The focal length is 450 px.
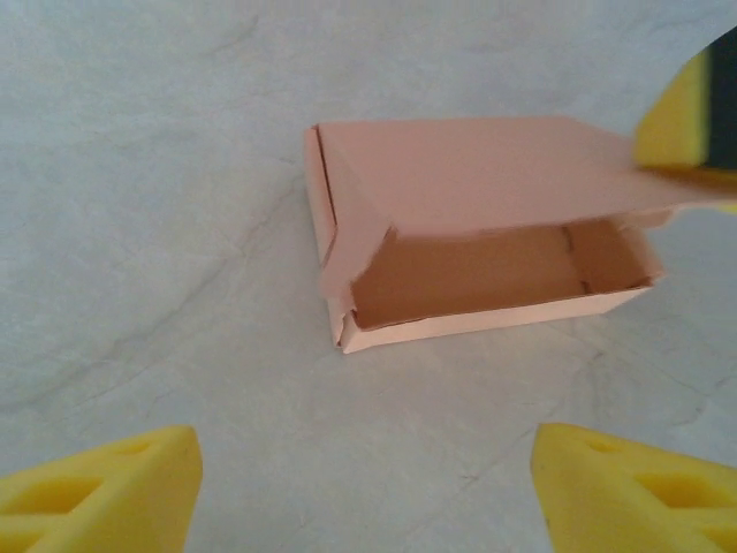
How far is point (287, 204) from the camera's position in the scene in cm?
24.9

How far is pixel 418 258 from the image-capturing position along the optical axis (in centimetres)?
24.3

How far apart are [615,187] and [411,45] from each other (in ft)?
0.813

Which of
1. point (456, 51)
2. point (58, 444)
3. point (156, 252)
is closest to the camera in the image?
point (58, 444)

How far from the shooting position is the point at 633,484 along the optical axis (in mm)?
66

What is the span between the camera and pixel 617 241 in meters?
0.232

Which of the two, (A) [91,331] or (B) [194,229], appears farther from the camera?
(B) [194,229]

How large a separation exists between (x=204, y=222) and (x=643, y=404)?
0.240 metres

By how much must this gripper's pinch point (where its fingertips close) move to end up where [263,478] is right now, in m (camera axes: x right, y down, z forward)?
(-0.041, 0.046, 0.089)

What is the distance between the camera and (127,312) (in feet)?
0.678

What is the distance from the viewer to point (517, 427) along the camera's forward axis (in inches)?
8.16

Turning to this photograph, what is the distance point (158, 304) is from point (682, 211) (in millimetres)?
322

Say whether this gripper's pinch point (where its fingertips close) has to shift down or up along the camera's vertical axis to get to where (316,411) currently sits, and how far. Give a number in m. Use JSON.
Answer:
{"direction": "down", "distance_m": 0.023}

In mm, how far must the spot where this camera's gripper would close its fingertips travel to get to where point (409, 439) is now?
113

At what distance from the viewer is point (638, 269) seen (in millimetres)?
221

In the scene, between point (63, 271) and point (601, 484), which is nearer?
point (601, 484)

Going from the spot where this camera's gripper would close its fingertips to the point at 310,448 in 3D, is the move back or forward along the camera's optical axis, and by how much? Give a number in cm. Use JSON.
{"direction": "forward", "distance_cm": 9.7}

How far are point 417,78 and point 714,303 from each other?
0.771 ft

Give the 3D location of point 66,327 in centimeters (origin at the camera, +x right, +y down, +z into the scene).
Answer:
(-13.1, 2.2, 19.9)

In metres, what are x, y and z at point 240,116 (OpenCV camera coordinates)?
(-0.075, -0.099, 0.276)

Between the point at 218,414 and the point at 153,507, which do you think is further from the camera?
the point at 218,414

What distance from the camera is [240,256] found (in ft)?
0.753

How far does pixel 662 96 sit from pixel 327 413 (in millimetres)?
173

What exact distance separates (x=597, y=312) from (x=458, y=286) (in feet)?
0.246

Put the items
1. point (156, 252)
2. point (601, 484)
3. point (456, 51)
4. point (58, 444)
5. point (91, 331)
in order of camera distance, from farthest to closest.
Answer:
point (456, 51) > point (156, 252) > point (91, 331) > point (58, 444) > point (601, 484)

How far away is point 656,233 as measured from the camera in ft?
0.922

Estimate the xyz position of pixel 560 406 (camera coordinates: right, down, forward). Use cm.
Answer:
(9.5, 6.1, 21.5)
